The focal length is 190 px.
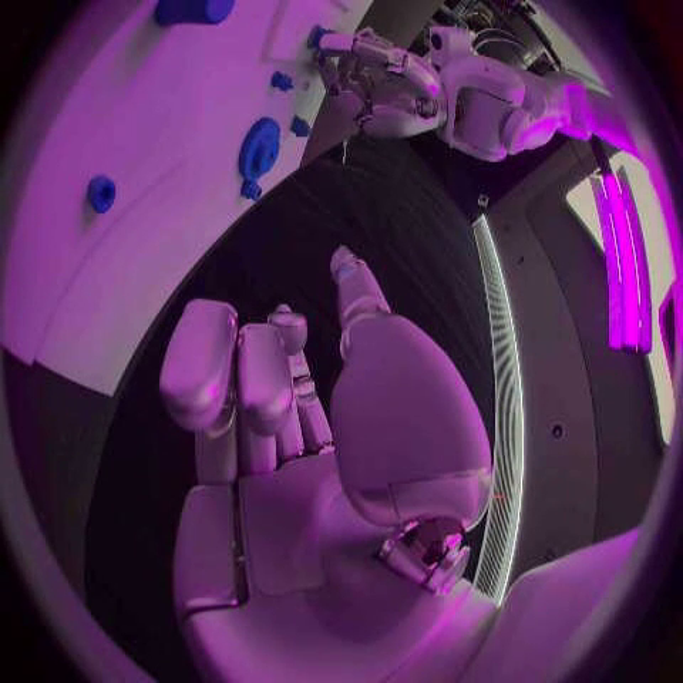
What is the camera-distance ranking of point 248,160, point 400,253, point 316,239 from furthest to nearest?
point 400,253, point 316,239, point 248,160

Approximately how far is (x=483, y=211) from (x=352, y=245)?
2.579 meters

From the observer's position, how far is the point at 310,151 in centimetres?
30.4

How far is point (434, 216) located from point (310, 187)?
1.186m

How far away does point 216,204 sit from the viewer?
0.518 feet

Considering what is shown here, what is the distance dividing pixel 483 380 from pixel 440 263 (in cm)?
75.7

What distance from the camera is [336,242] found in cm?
75.9

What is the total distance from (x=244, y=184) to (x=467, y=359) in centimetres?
136.5

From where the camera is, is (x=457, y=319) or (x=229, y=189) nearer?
(x=229, y=189)

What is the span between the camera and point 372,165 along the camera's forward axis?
111.3 cm

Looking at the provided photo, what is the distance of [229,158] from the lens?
13.3 cm

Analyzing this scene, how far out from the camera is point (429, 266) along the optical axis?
1.107 metres

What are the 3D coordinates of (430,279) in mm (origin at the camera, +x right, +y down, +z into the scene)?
(581, -305, 1079)

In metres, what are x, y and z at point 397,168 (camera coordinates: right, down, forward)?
(0.512, -1.162, 1.309)

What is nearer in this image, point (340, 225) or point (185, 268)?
point (185, 268)

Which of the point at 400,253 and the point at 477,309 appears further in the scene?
the point at 477,309

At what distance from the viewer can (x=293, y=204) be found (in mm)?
696

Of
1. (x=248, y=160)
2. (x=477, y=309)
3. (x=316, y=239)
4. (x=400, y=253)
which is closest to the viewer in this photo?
(x=248, y=160)

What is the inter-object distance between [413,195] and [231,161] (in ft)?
5.180

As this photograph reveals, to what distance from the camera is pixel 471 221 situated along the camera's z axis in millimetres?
2138

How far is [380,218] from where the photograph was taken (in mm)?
976

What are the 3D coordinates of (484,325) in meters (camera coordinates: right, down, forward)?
(1.283, -0.110, 1.364)

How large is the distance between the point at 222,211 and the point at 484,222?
118.80 inches
